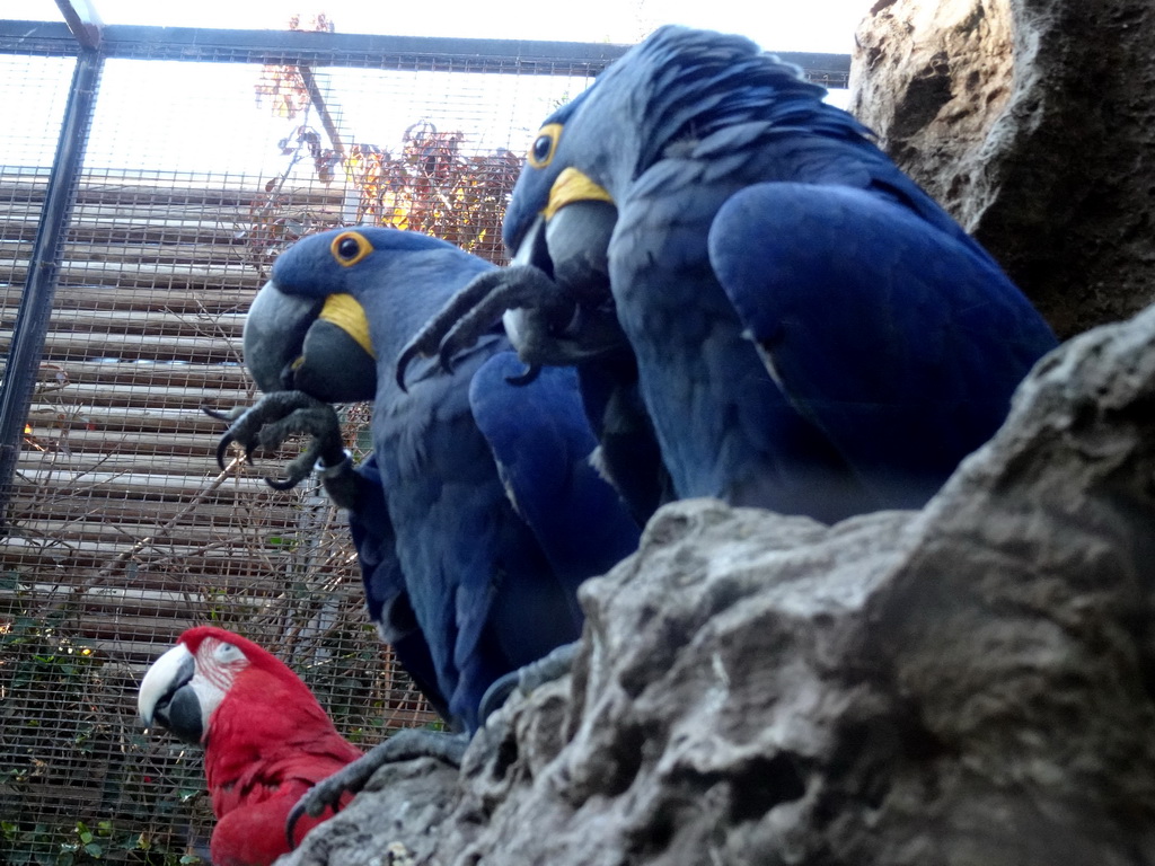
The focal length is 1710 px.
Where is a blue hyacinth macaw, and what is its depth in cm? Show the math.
Position in the image: (754, 284)
Edge pixels: (531, 146), (994, 427)
Size in pixels = √((994 − 531)² + (427 − 146)²) = 542 px
Physical size ≈ 31.0 cm
Distance = focal length × physical size / size in pixels = 1710 × 31.0 / 542 = 97.8 cm
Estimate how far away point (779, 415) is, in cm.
95.6
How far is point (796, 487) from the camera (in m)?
0.944
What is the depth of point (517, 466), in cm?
119.3
